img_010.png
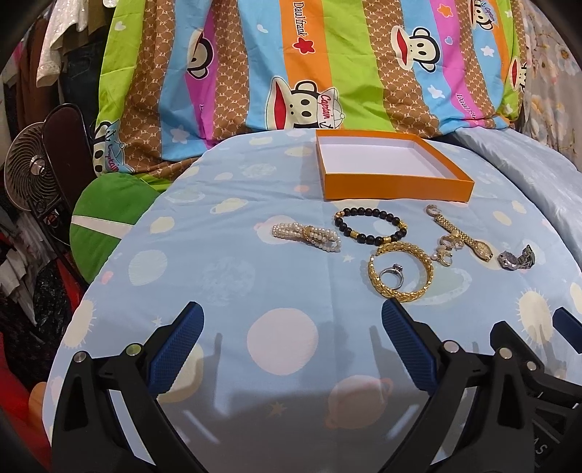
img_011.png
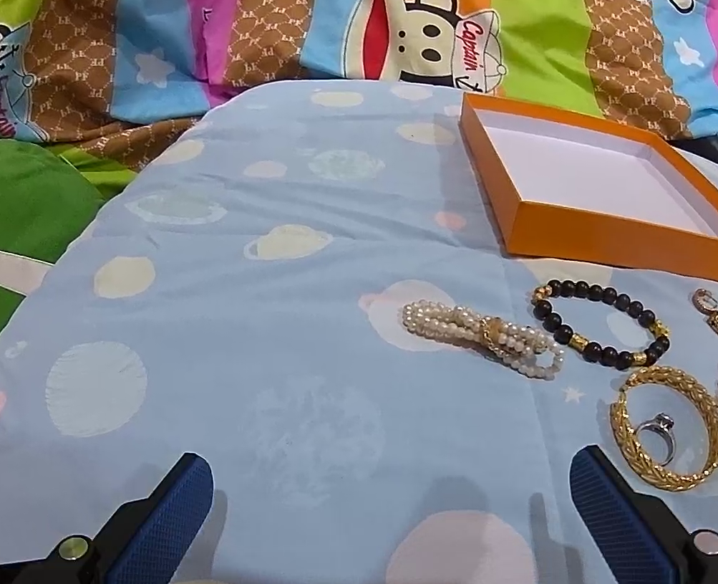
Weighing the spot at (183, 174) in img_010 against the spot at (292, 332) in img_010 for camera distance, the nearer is the spot at (292, 332) in img_010.
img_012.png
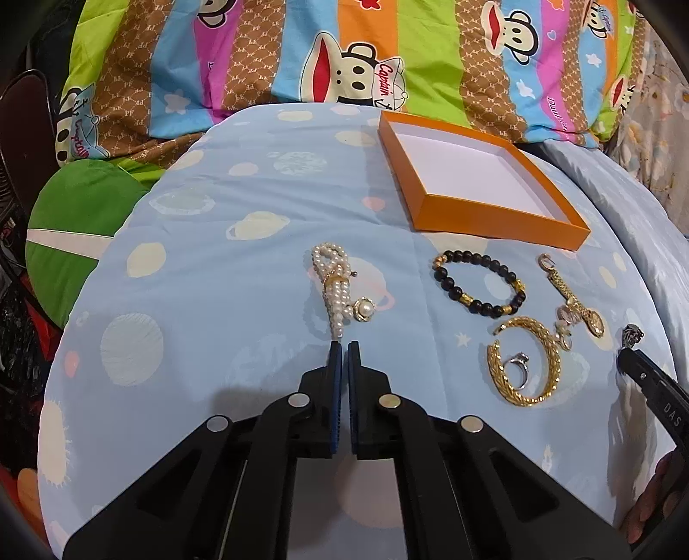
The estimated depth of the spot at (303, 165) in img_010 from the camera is 329 millimeters.
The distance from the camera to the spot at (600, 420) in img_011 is 148 millimeters.
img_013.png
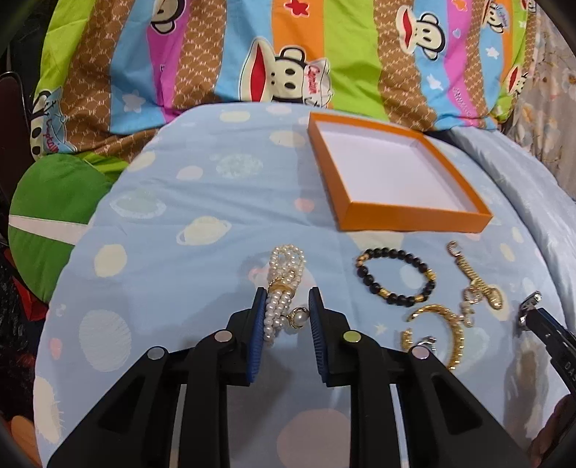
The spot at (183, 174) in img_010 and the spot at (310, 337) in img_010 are 351 millimeters apart.
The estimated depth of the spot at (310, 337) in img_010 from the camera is 136 millimeters.
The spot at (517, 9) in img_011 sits 485 millimeters from the camera.
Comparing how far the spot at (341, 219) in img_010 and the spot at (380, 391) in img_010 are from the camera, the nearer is the spot at (380, 391) in img_010.
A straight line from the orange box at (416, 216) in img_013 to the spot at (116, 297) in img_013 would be 258 millimeters long.
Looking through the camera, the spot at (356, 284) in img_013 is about 159 millimeters away.
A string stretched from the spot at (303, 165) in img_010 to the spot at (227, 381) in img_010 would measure 298 millimeters.
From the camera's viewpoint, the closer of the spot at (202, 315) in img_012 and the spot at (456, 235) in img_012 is the spot at (202, 315) in img_012.
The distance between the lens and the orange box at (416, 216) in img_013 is 183 millimeters.
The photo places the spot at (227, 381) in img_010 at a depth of 115 millimeters.
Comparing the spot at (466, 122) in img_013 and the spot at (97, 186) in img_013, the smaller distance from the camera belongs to the spot at (97, 186) in img_013.
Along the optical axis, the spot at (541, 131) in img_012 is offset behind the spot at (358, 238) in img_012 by 229 millimeters.
